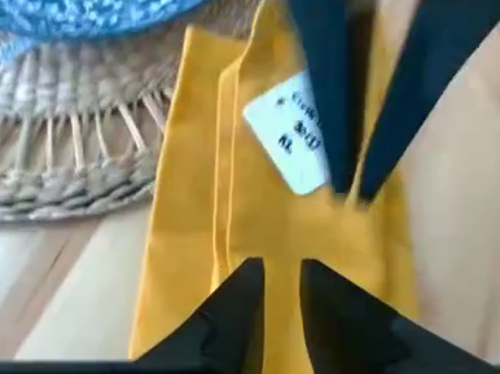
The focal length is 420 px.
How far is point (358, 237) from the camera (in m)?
0.17
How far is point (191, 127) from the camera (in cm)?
19.7
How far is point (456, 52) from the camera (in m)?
0.08
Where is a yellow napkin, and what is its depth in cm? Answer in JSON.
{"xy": [280, 225], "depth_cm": 17.4}
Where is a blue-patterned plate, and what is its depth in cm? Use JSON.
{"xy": [49, 3], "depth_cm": 25.2}
